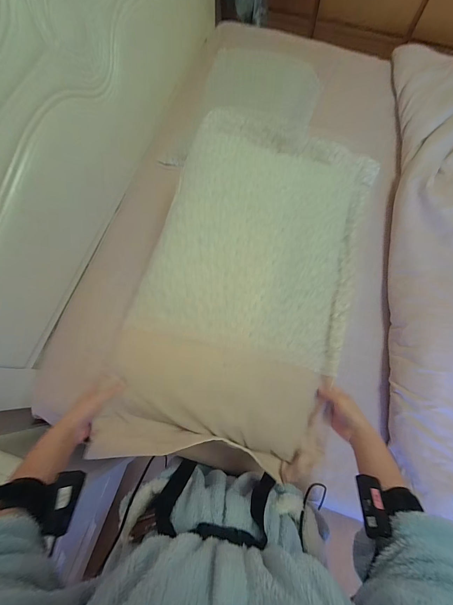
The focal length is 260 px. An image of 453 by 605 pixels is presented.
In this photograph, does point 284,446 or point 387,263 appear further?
point 387,263

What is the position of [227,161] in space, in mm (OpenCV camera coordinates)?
(5, -318, 604)

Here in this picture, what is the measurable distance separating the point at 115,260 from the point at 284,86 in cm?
91.6

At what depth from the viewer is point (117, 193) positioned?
951 mm

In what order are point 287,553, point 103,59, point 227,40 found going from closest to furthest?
point 287,553
point 103,59
point 227,40

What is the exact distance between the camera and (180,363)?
1.717 feet

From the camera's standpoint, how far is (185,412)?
513mm

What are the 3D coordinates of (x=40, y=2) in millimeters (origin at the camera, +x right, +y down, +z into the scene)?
(-375, -609, 575)

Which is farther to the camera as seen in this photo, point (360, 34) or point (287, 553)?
point (360, 34)

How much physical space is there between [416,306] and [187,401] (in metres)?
0.683

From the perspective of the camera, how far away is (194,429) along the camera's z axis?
51.1cm

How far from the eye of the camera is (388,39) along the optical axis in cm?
147.7

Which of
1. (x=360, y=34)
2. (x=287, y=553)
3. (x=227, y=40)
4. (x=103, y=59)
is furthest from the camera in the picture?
(x=360, y=34)

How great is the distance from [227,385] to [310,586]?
0.312 meters

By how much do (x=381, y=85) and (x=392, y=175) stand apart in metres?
0.404

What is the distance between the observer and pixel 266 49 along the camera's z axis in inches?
42.84

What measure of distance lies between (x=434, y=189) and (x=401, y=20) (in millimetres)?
1332

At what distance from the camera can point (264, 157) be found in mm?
632

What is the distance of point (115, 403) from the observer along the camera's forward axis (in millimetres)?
493

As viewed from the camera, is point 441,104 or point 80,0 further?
point 441,104

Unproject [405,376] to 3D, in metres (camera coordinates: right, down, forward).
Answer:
(0.490, 0.204, 0.678)

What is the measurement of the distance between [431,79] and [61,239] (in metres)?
1.465

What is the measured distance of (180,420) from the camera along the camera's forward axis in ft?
1.677
